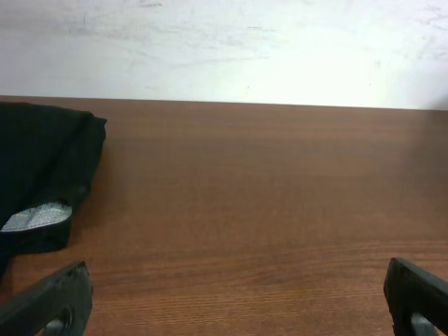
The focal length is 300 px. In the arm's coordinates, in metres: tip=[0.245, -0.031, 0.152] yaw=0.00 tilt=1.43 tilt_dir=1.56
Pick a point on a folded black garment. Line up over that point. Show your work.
Folded black garment: pixel (6, 168)
Spot straight below the gripper: below the picture
Offset right in the picture ≈ -0.217 m
Offset up in the picture ≈ 0.178 m
Picture right, in the arm's axes = (cos(yaw), sin(yaw)) = (cos(0.00), sin(0.00)) = (1.000, 0.000)
Picture up, in the arm's axes = (-sin(yaw), cos(yaw)) = (0.000, 1.000)
Move = offset right · picture right + offset up · picture up = -0.217 · (1.000, 0.000) + 0.178 · (0.000, 1.000) = (-0.217, 0.178) m
Target = tip + move = (0.245, -0.031) + (-0.217, 0.178) = (0.028, 0.147) m
Distance to move = √((-0.217)² + 0.178²) = 0.281 m
Lined up before moving (within 0.02 m)? 0.281 ≥ 0.02, so no
